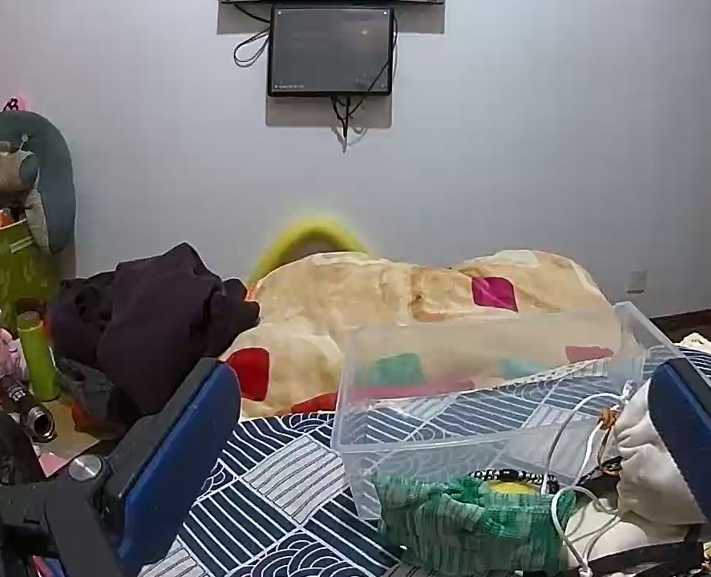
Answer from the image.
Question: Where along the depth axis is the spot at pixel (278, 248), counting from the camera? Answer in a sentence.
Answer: From where the picture was taken, the spot at pixel (278, 248) is about 1.65 m away.

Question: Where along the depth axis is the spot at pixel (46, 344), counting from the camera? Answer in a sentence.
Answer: From where the picture was taken, the spot at pixel (46, 344) is about 0.86 m away.

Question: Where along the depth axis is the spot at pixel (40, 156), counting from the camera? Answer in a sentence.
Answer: From where the picture was taken, the spot at pixel (40, 156) is about 1.39 m away.

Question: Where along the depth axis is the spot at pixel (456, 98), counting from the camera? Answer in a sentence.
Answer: From where the picture was taken, the spot at pixel (456, 98) is about 1.52 m away.

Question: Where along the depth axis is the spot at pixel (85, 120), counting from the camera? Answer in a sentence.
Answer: From where the picture was taken, the spot at pixel (85, 120) is about 1.48 m away.

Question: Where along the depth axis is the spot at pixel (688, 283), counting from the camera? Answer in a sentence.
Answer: From where the picture was taken, the spot at pixel (688, 283) is about 1.81 m away.

